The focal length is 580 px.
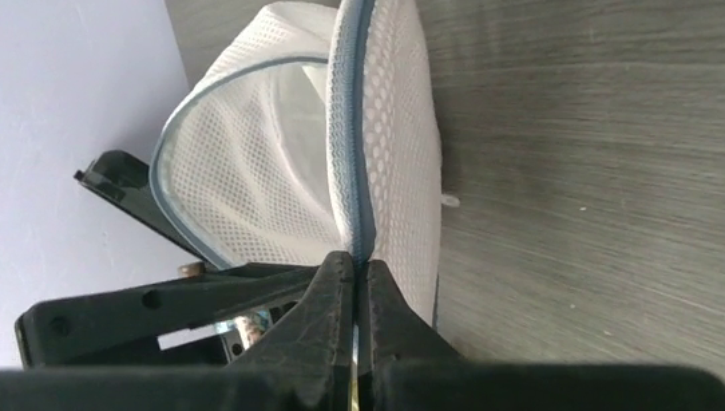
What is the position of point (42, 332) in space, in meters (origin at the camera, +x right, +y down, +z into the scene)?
(-0.112, 0.044, 0.203)

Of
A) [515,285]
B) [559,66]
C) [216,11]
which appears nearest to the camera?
[559,66]

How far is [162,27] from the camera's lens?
0.879 m

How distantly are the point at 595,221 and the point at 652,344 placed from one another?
60 mm

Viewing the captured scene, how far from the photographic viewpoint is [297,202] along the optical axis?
28.6 centimetres

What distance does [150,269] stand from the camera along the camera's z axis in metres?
0.932

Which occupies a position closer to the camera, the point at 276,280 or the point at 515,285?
the point at 276,280

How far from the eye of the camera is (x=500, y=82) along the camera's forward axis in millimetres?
285

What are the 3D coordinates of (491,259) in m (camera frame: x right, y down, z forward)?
(0.077, 0.032, 0.343)

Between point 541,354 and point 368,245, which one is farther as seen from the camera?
point 541,354

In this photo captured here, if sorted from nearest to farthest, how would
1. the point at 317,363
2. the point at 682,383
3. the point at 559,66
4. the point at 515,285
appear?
the point at 682,383
the point at 317,363
the point at 559,66
the point at 515,285

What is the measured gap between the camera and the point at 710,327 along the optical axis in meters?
0.229

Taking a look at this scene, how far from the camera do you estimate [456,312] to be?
1.309 feet

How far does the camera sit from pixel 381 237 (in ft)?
0.460

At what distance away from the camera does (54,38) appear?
2.650ft

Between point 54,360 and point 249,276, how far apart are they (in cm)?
8.4

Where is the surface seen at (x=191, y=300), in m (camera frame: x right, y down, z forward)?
(-0.065, 0.036, 0.223)

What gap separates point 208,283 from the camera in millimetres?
228

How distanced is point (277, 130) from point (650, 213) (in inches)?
6.69

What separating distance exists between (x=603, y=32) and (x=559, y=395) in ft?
0.737

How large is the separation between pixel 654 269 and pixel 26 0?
2.790 feet

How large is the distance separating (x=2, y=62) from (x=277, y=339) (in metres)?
0.866
